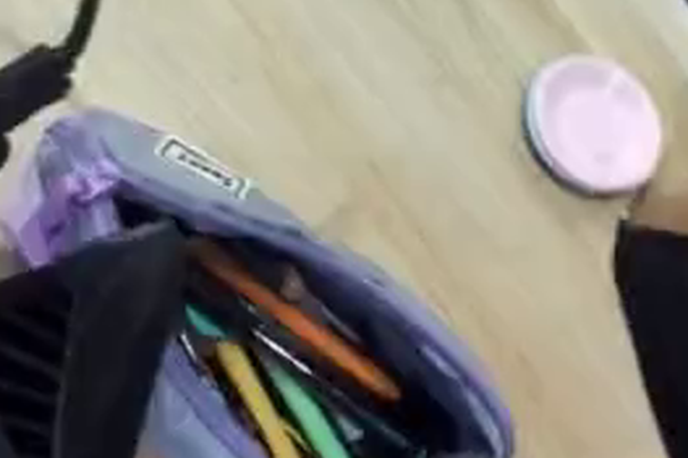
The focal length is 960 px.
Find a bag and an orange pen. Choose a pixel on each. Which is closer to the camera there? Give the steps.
Bag: at (113, 174), depth ≈ 32.9 cm
Orange pen: at (351, 362), depth ≈ 39.9 cm
Comparison: 32.9 < 39.9
Closer to the camera: bag
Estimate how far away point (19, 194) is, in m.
0.395
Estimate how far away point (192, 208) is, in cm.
33.5
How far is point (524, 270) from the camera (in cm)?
48.6
